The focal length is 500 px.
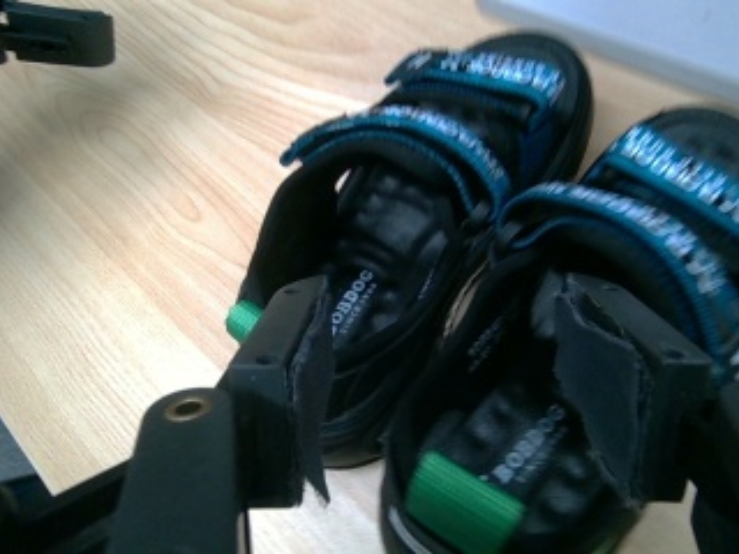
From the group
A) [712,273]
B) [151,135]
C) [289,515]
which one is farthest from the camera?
[151,135]

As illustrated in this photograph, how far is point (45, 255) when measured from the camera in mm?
275

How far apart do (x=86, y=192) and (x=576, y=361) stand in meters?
0.28

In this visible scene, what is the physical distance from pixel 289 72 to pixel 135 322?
6.12 inches

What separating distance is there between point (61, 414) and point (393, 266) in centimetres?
16.8

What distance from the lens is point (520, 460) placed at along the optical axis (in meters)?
0.15

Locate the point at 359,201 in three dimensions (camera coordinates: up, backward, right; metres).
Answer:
(0.028, -0.191, -0.003)

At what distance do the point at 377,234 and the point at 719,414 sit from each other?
136mm

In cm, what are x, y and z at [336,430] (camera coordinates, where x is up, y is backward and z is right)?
(-5.0, -16.6, -1.1)

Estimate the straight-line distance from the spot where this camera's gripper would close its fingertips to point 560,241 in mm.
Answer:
46

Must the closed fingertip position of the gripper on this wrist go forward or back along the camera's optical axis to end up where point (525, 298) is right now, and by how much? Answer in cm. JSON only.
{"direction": "forward", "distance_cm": 3.8}

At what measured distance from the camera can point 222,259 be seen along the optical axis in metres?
0.24

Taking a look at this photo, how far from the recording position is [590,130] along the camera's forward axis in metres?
0.20

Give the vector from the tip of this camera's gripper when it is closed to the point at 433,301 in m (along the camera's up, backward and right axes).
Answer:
(-0.001, -0.052, 0.004)

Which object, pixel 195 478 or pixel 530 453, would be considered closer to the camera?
pixel 195 478

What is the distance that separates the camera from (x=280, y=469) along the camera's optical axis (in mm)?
72

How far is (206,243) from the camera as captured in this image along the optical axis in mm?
250

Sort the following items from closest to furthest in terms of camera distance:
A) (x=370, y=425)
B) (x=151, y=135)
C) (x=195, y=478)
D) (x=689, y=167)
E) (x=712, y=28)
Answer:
(x=195, y=478) → (x=689, y=167) → (x=370, y=425) → (x=712, y=28) → (x=151, y=135)

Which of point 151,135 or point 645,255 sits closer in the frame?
point 645,255

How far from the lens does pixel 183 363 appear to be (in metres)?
0.23

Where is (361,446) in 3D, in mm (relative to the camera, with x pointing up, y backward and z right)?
(-58, -171, -2)

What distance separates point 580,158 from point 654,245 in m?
0.09

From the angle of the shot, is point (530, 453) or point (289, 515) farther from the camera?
point (289, 515)

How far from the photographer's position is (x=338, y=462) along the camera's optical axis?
0.18 metres

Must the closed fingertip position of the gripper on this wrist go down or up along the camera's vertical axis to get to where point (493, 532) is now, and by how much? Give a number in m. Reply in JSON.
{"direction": "down", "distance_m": 0.059}

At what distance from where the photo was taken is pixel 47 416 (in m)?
0.23

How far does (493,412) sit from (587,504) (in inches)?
1.44
